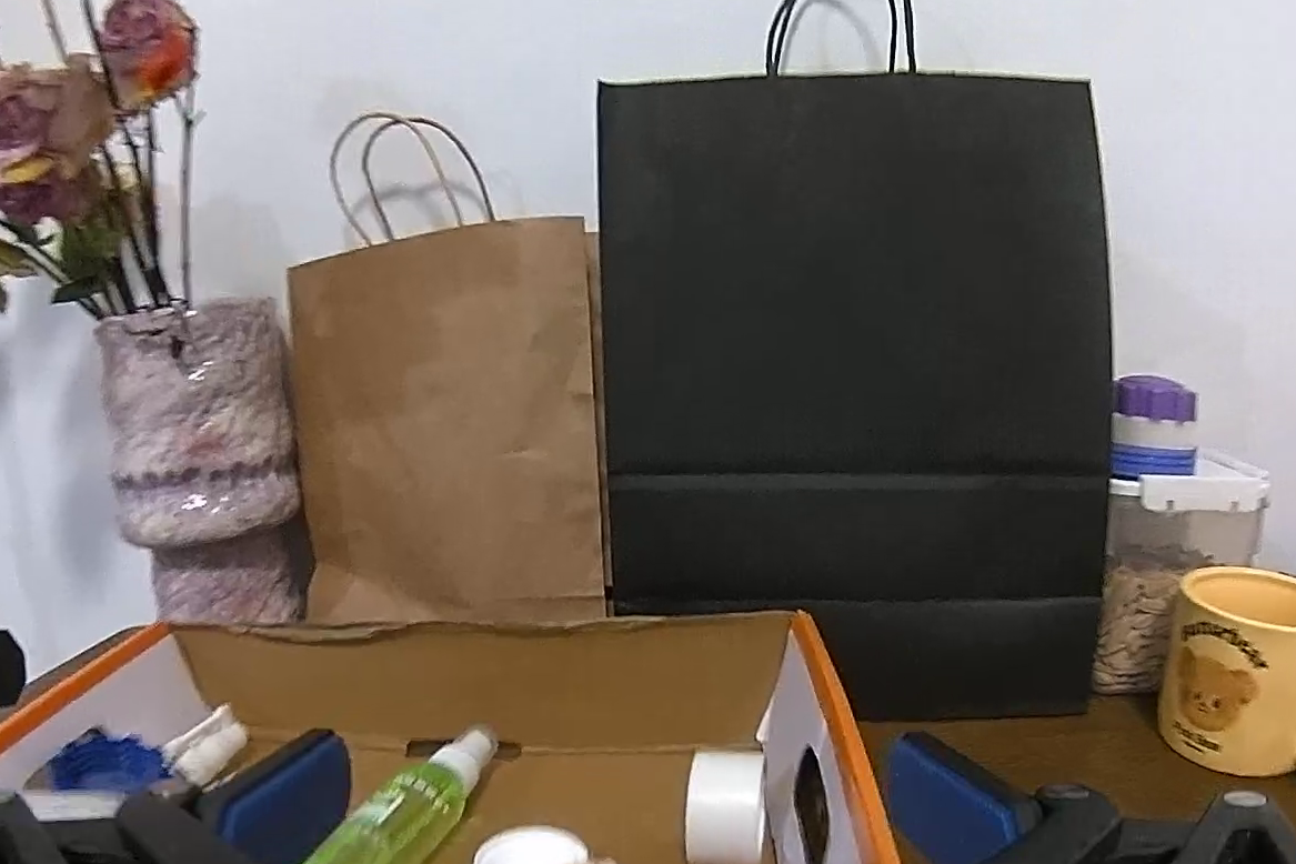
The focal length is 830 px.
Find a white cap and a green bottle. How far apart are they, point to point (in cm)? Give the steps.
White cap: at (726, 809), depth ≈ 28.0 cm
Green bottle: at (385, 825), depth ≈ 28.6 cm
Difference in the image plane ≈ 12.5 cm
Depth difference = 28.6 - 28.0 = 0.6 cm
Total distance = √(difference in the image plane² + depth difference²) = √(12.5² + 0.6²) = 12.5 cm
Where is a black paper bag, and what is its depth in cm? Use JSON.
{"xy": [854, 364], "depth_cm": 37.6}
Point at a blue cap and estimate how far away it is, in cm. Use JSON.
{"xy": [102, 759], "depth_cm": 29.3}
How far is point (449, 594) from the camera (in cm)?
48.4
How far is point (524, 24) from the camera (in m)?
0.46
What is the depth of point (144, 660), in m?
0.37
